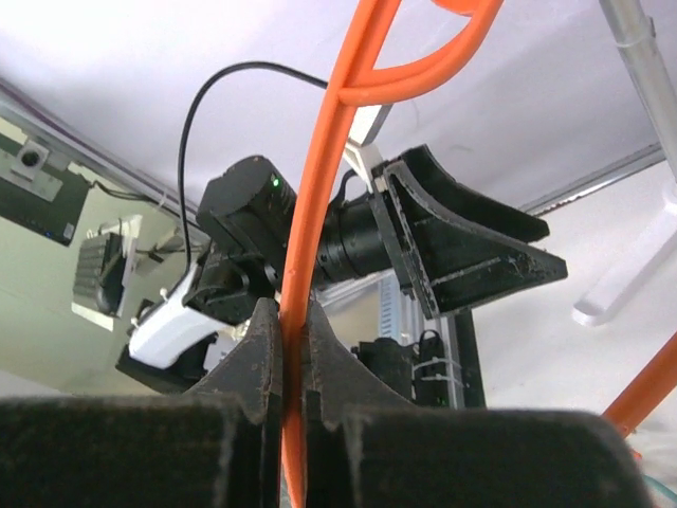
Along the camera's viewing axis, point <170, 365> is 21.3 inches out.
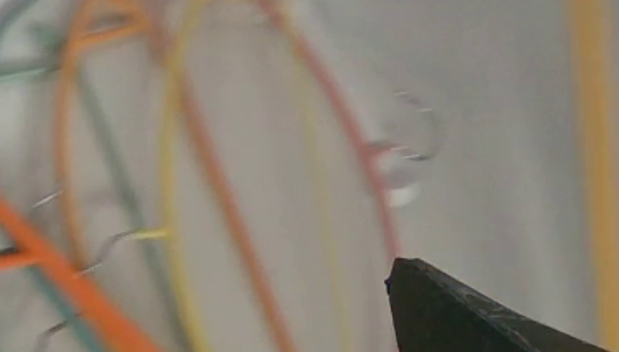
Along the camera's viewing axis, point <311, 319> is 18.7 inches out.
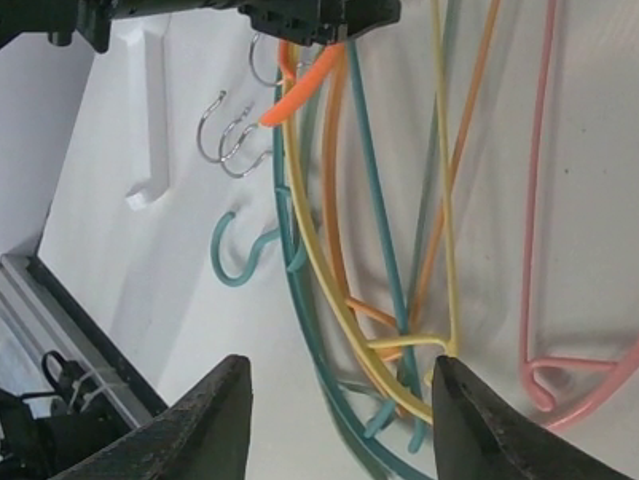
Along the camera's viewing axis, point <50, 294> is 30.6 inches out.
